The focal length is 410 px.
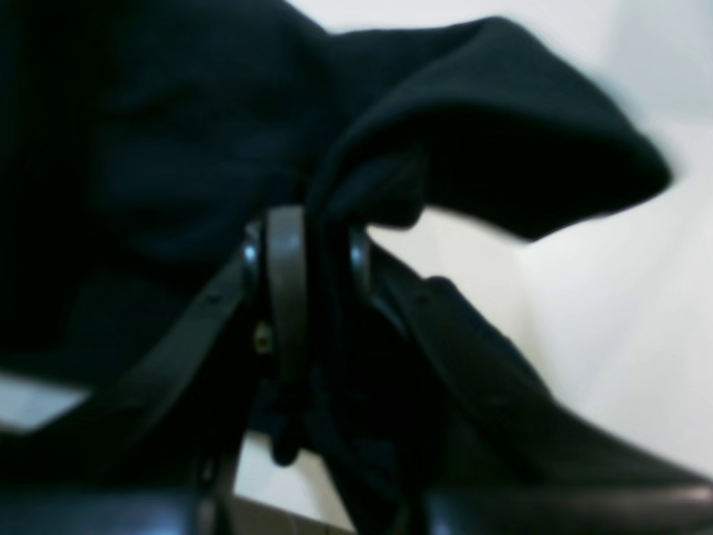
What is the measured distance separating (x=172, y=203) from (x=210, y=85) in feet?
0.177

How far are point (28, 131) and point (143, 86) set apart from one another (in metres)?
0.048

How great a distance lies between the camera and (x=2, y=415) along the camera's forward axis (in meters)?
0.150

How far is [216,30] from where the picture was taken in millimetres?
172

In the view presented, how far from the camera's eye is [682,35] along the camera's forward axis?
0.975 ft

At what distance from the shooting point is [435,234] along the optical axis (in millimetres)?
232

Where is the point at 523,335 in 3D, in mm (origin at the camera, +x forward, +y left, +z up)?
(249, -97, -40)

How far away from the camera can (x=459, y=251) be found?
23.6 cm

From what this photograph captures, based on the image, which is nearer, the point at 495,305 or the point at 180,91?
the point at 180,91

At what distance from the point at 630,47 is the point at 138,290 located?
0.333 meters

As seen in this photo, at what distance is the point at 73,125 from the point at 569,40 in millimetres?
282

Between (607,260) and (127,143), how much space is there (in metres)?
0.280

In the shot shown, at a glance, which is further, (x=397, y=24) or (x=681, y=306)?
(x=681, y=306)

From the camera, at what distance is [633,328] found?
27.7 centimetres

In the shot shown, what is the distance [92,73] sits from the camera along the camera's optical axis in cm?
16.0

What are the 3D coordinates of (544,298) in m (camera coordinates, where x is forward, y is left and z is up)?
(0.255, -0.111, -0.019)

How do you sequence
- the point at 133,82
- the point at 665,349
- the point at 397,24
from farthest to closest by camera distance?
the point at 665,349
the point at 397,24
the point at 133,82

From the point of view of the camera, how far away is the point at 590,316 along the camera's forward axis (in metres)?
0.266

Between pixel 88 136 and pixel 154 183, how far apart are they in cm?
3.5

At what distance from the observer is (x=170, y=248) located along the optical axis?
0.161 metres

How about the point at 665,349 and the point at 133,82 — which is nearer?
the point at 133,82

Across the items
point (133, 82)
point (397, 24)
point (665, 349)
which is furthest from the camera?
point (665, 349)

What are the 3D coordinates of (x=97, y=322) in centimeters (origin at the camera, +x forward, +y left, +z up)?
(15.9, 10.7, -2.3)
